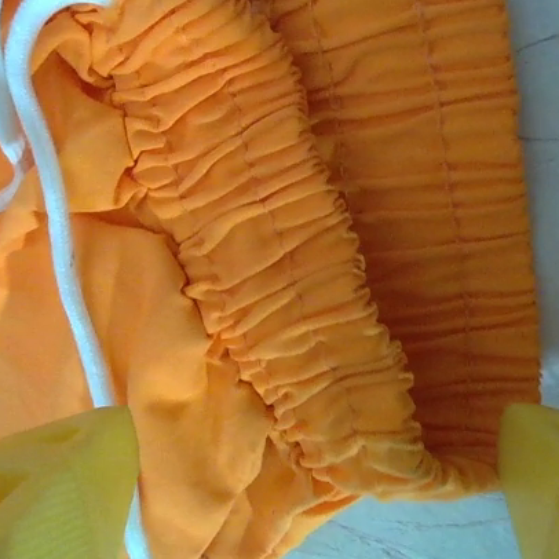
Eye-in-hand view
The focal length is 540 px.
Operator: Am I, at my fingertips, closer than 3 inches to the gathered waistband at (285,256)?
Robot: yes
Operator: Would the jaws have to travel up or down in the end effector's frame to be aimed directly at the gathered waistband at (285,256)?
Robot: up
